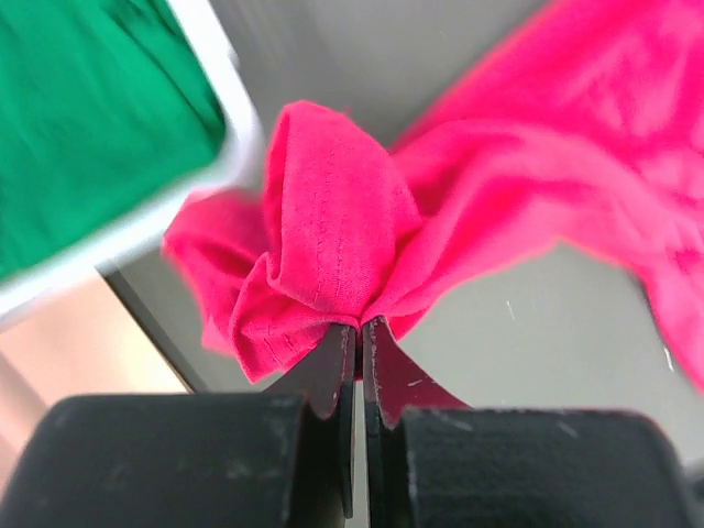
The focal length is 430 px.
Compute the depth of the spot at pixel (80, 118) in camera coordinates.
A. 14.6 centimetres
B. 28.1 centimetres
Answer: B
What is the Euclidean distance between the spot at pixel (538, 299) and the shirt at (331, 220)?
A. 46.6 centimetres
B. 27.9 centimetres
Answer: B
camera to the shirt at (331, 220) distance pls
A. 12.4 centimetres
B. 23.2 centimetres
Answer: A
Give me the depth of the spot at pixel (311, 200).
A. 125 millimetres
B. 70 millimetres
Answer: A
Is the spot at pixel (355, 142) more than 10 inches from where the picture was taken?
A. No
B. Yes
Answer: A
